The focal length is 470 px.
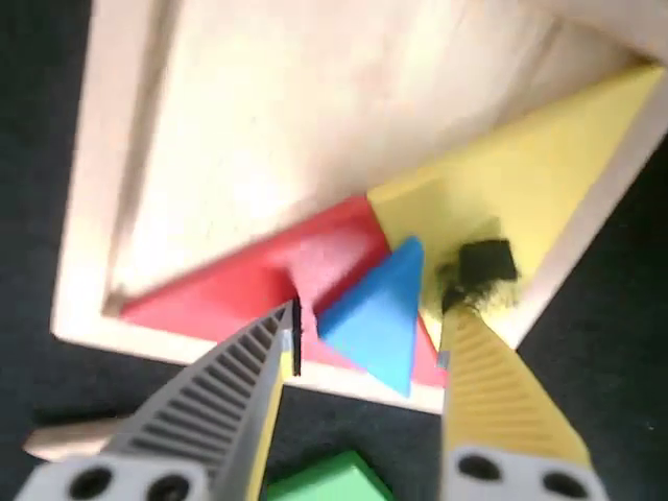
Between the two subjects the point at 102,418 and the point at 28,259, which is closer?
the point at 28,259

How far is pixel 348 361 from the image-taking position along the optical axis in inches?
5.23

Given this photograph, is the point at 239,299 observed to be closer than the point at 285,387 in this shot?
Yes

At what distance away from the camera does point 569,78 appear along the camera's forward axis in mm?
103

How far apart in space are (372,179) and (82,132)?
0.202 ft

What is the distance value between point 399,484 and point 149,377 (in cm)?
9.7

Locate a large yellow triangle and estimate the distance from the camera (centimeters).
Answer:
[511,189], 11.2 centimeters

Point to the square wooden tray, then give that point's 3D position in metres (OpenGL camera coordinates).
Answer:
[314, 103], at (-0.002, 0.030, -0.100)

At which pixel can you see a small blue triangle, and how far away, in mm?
[377,319], 121 mm

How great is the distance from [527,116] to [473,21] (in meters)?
0.025

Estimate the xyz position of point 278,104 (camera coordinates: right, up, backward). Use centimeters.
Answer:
(-0.9, 2.9, -9.9)

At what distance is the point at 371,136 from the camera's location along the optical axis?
0.343 ft

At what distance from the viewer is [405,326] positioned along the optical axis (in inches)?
4.87

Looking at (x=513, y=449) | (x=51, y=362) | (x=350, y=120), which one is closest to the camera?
(x=513, y=449)

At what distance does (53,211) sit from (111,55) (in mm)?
40

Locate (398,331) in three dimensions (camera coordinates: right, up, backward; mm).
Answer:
(20, -23, -124)

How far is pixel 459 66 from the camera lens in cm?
9.9

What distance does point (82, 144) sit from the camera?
0.317 feet

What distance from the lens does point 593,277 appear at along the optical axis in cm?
13.3

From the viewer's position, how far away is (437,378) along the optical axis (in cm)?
14.0

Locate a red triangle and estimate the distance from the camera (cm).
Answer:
[260,280], 11.8 cm
